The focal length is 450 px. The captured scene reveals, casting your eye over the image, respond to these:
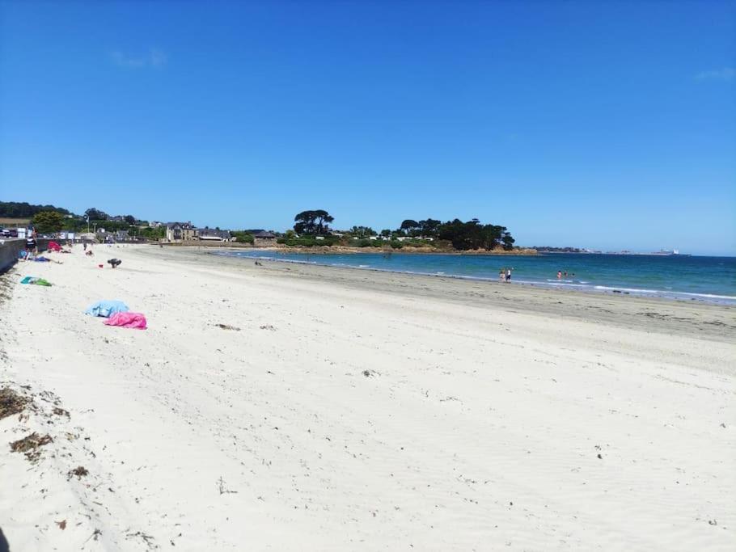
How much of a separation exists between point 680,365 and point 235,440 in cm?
1040

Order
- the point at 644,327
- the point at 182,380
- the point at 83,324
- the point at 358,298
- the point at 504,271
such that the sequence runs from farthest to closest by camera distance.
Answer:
the point at 504,271
the point at 358,298
the point at 644,327
the point at 83,324
the point at 182,380

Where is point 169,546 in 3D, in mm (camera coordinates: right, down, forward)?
(-1406, 1918, 3176)

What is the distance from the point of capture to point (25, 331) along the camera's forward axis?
25.8 feet

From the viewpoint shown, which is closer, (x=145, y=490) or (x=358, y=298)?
(x=145, y=490)

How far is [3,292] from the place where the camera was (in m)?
11.8

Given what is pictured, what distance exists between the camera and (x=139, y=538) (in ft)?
10.4

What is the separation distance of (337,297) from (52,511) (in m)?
17.7

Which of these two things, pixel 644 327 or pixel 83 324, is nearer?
pixel 83 324

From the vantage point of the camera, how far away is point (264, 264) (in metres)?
54.3

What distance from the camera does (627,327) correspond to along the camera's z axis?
637 inches

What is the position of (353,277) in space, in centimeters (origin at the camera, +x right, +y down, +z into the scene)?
(-127, 14, 3800)

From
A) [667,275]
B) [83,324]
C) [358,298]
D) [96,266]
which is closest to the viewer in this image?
[83,324]

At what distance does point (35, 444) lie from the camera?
3961mm

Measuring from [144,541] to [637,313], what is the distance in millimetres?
22326

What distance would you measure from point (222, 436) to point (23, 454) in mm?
1757

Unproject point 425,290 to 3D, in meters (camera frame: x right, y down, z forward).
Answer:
(3.59, 0.90, 27.83)

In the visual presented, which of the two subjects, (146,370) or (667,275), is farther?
(667,275)

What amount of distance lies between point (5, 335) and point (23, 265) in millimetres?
18453

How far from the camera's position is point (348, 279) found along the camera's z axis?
35.8m

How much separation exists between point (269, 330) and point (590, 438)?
7.48 m

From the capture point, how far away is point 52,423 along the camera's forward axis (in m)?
4.42

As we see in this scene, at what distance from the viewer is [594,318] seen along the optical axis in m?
18.3
